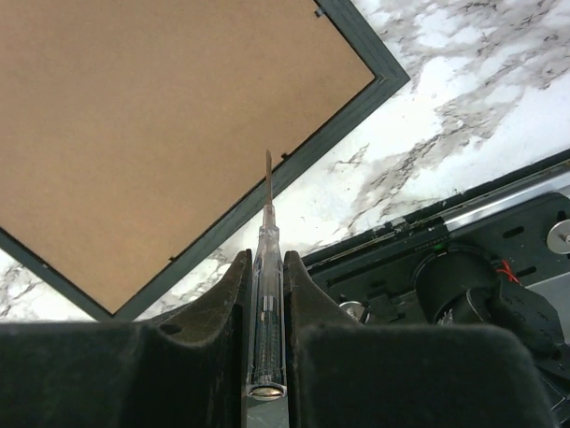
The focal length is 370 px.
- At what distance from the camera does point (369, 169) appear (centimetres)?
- The camera is separated from point (369, 169) by 27.8 centimeters.
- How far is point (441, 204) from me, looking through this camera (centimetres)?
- In camera coordinates, point (441, 204) has a depth of 28.6 centimeters.
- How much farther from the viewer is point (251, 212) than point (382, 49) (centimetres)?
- Relative to the camera, point (251, 212) is deeper than point (382, 49) by 5.5 centimeters.
